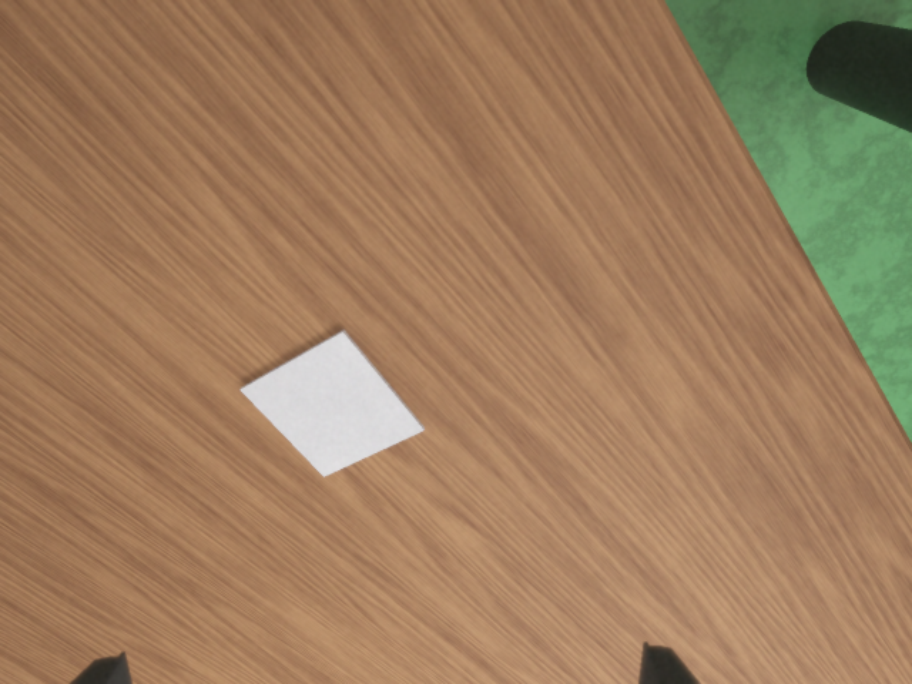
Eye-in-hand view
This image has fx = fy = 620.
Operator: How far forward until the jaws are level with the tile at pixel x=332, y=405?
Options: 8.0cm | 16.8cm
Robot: 16.8cm
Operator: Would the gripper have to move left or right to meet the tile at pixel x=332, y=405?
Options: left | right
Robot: left
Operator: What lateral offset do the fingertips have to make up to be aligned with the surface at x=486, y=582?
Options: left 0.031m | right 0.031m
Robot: right 0.031m
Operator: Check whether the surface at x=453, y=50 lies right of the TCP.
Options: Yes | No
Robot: Yes
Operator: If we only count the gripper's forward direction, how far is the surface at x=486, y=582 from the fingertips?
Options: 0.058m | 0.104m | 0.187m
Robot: 0.187m
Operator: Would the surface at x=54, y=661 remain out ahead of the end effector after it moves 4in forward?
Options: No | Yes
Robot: Yes
